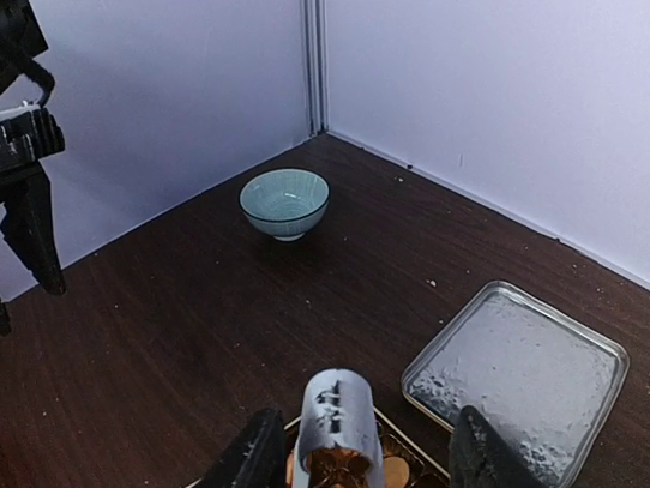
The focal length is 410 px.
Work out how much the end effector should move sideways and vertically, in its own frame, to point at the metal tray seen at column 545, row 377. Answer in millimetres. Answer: right: 178, then down: 202
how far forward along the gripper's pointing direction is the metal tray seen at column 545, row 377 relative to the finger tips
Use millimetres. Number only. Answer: 191
